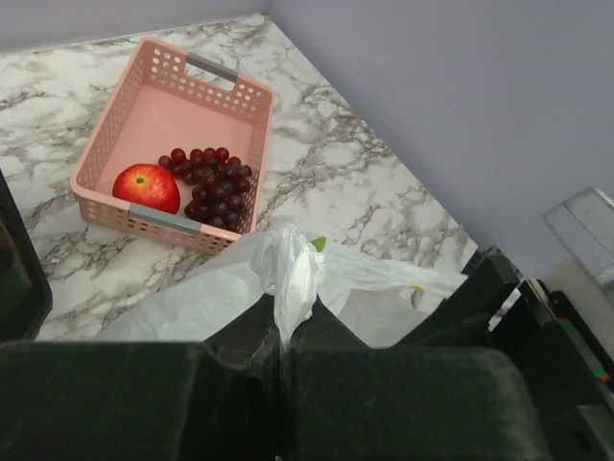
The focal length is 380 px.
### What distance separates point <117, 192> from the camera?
17.3 inches.

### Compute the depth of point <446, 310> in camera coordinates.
8.7 inches.

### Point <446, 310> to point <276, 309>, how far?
5.9 inches.

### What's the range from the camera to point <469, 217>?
32.2 inches.

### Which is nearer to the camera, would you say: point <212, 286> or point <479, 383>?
Point <479, 383>.

